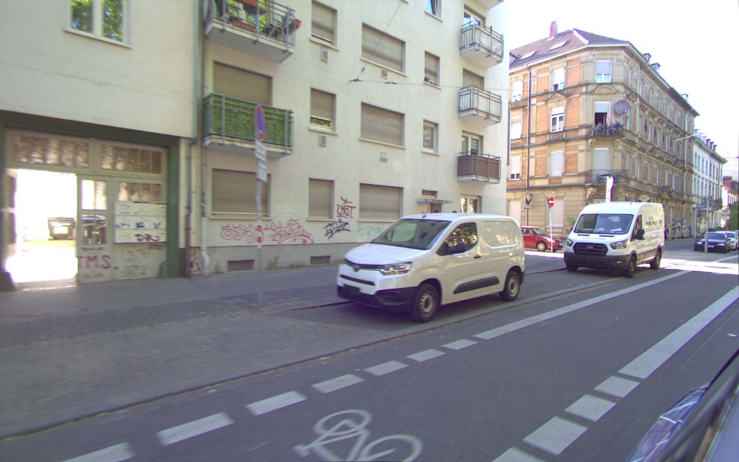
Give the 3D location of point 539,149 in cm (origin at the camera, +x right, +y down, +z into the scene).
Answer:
(1511, -643, 3300)

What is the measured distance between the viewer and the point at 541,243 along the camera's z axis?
23.2 metres

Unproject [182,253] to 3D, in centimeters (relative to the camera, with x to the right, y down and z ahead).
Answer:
(-459, 64, 965)

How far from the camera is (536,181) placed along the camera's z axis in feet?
109

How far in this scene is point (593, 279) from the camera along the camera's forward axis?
11230mm

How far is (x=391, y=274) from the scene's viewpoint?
19.9 ft

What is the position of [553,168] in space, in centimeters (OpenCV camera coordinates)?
(1597, -476, 3225)

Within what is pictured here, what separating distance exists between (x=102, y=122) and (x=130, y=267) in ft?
10.8

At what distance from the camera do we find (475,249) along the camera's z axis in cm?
715

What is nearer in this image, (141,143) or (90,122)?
(90,122)

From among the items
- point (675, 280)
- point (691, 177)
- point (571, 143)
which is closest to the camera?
point (675, 280)

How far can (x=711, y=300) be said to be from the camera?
26.0 ft

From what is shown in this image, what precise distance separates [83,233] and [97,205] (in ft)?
2.28

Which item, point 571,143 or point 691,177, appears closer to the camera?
point 571,143

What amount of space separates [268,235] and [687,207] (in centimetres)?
5278

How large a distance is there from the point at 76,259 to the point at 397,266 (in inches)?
293

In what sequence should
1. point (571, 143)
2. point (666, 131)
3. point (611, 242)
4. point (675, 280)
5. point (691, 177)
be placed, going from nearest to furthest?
1. point (675, 280)
2. point (611, 242)
3. point (571, 143)
4. point (666, 131)
5. point (691, 177)

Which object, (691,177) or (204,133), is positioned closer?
(204,133)

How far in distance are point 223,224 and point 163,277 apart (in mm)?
1945

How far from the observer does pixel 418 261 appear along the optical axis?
6.20 metres

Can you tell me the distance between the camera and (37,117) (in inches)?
307

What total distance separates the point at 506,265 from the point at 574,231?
720 centimetres

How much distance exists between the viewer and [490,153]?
16.8 meters
